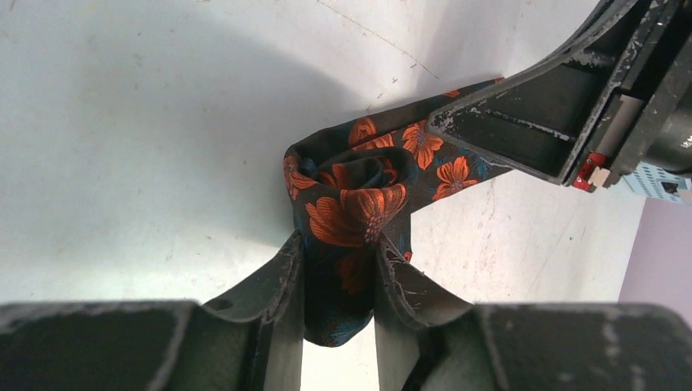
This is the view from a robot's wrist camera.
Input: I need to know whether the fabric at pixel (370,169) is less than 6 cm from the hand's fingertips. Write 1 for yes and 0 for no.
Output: 1
